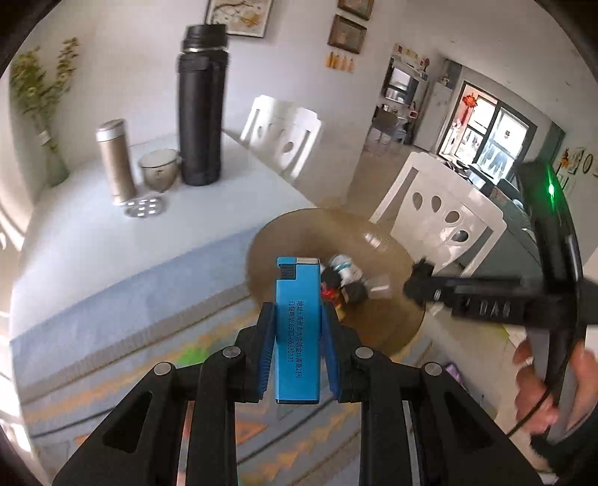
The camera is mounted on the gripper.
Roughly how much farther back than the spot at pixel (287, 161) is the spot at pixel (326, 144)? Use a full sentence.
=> In this image, the spot at pixel (326, 144) is behind the spot at pixel (287, 161) by roughly 635 millimeters.
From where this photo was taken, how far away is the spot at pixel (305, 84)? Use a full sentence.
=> Seen from the camera, the spot at pixel (305, 84) lies at a depth of 932 millimeters.
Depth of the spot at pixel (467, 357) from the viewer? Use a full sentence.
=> The spot at pixel (467, 357) appears at a camera distance of 299 millimeters.
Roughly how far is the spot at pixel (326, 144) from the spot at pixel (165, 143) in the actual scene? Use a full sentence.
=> Going straight from the spot at pixel (326, 144) to the spot at pixel (165, 143) covers 975 millimeters.
